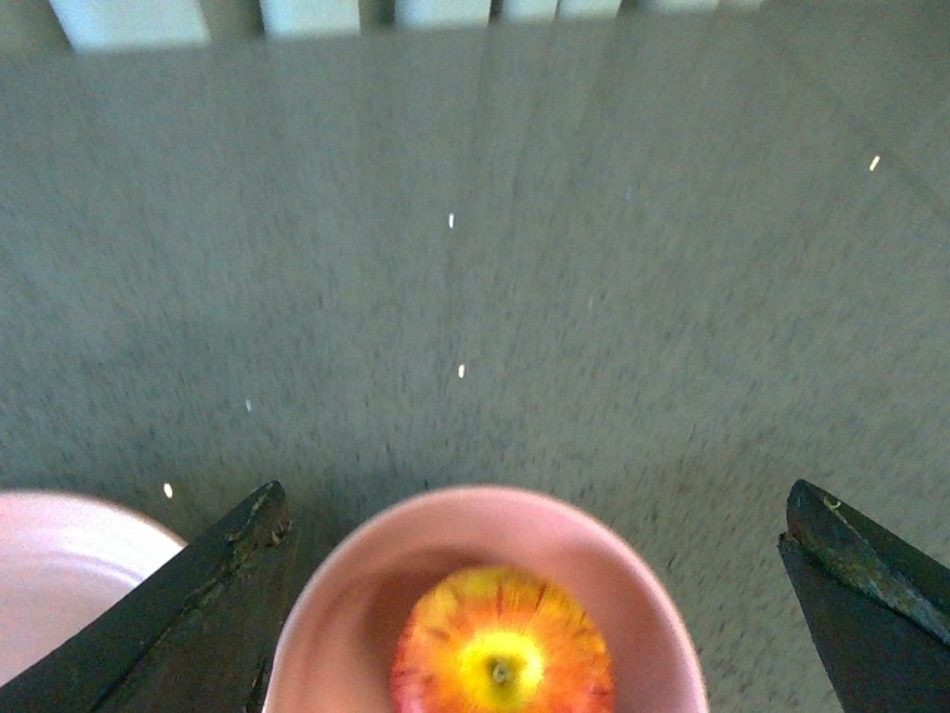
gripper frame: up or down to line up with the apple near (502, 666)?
down
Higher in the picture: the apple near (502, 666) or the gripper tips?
the gripper tips
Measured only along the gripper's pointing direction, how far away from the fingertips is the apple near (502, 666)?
around 2.5 centimeters
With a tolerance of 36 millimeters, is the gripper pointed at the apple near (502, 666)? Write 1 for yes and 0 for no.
0
